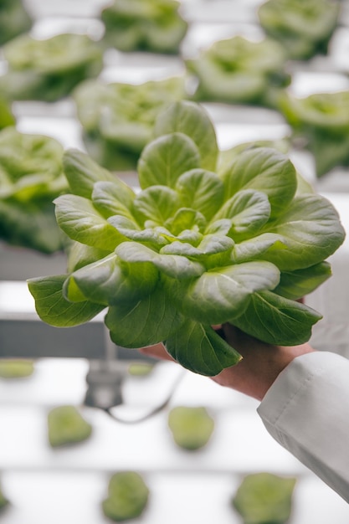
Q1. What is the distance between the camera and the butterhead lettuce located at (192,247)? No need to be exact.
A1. The butterhead lettuce located at (192,247) sits about 780 mm away.

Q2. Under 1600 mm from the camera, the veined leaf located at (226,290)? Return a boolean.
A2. True

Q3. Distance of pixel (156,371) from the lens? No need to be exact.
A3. Somewhere near 1106 mm.

